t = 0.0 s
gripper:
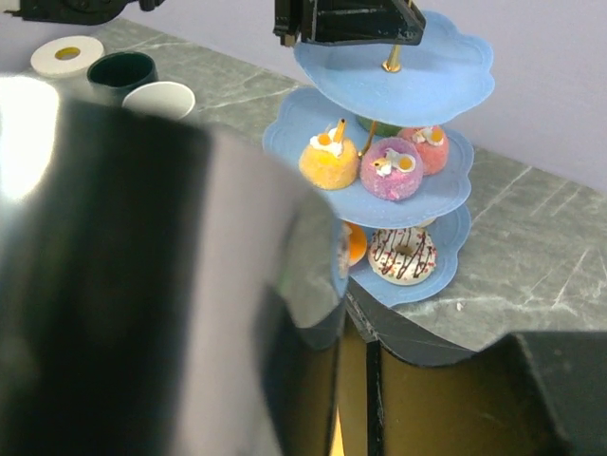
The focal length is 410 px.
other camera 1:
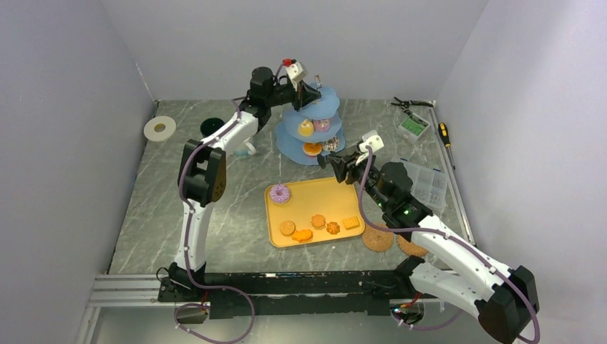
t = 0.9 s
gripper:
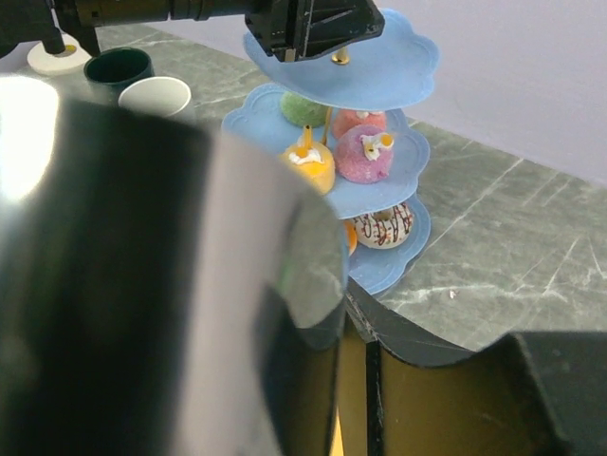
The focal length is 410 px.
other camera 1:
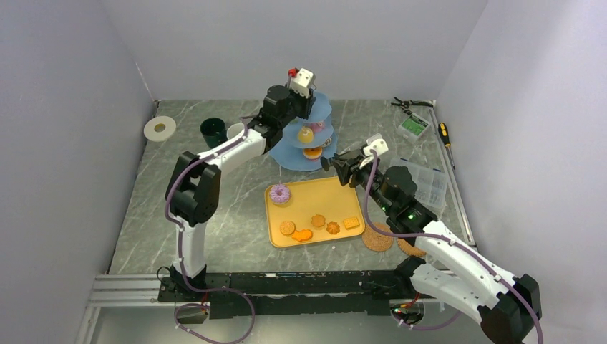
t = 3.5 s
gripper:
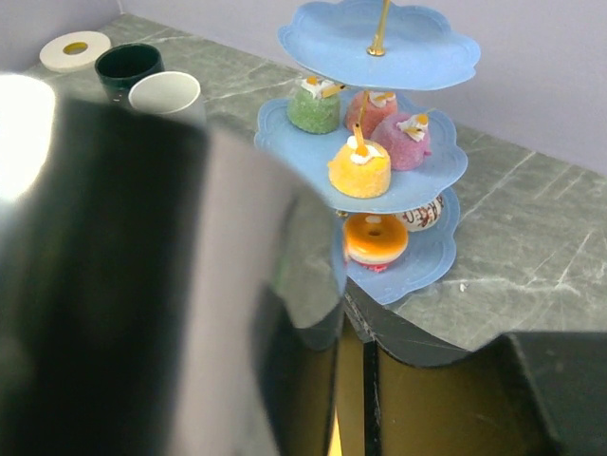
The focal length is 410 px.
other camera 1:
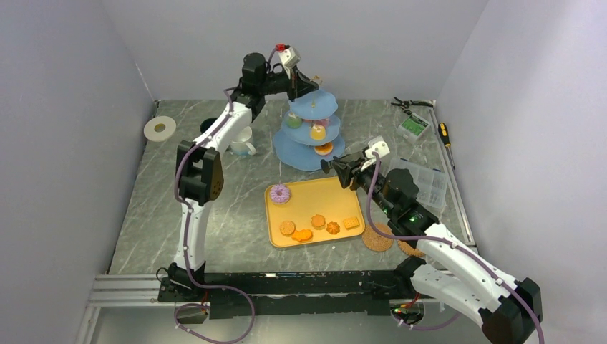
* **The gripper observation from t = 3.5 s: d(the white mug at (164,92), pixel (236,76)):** 17 cm.
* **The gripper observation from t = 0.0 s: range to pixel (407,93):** 31 cm.
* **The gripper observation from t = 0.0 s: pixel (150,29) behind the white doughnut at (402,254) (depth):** 33 cm.
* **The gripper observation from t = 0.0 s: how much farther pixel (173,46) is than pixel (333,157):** 36 cm.
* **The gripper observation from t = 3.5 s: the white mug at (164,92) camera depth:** 53 cm.
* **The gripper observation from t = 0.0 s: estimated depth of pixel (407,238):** 44 cm.
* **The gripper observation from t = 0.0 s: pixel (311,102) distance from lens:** 43 cm.
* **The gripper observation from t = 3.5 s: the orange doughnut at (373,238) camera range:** 42 cm.
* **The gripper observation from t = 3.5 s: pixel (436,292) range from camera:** 43 cm.
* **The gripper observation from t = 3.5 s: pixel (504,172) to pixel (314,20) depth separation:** 18 cm.
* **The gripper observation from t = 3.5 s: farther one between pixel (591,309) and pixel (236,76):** Pixel (236,76).
